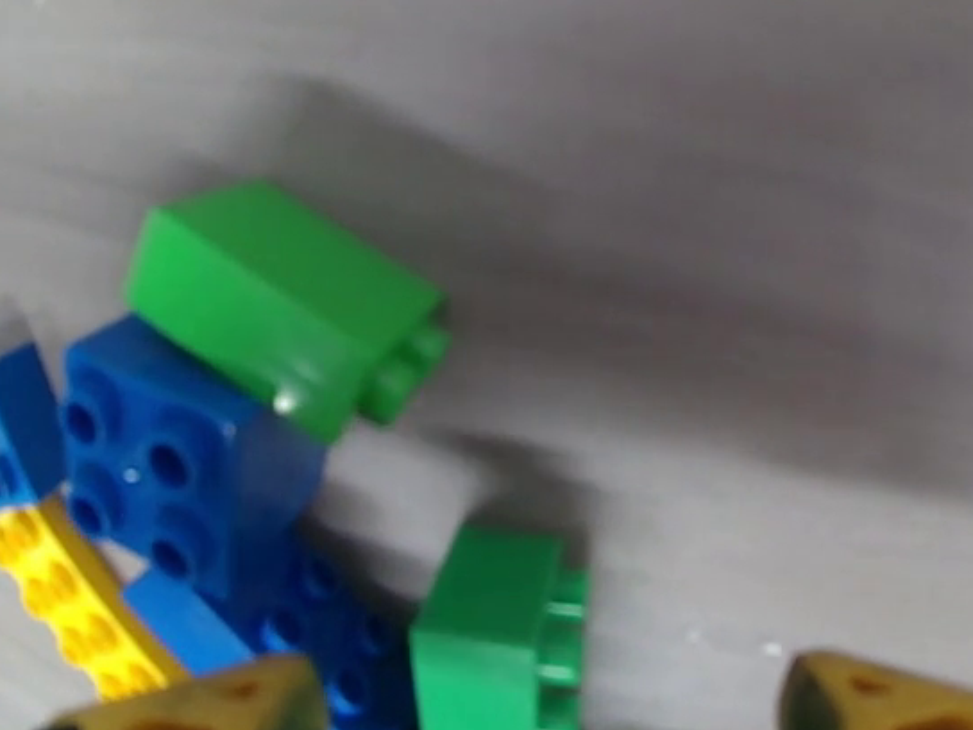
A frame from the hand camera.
Picture a shutter sliding down over the image from the top. Which gets covered first: the green brick near (x=499, y=680) or the blue brick near (x=183, y=466)?
1. the green brick 2. the blue brick
2
On the horizontal interval spanning the centers of the blue brick near (x=183, y=466) and the green brick near (x=499, y=680), which end, right or left, is the blue brick near (x=183, y=466) at?
1. left 2. right
1
Seen from the camera, which direction should I sweep my arm to get from the blue brick near (x=183, y=466) over to the green brick near (x=499, y=680): right or left?
1. right 2. left
1
Scanning the photo from top to bottom, which of the blue brick near (x=183, y=466) or the green brick near (x=499, y=680) would you reach first?
1. the blue brick 2. the green brick
1
